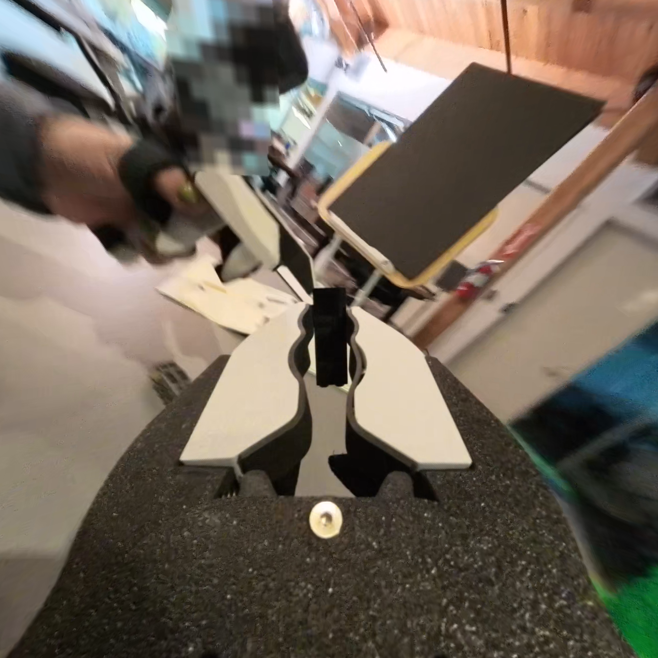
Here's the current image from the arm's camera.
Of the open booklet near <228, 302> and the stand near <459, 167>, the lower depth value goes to the open booklet.
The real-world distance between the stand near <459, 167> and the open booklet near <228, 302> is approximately 0.51 m.
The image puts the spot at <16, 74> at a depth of 0.47 m.
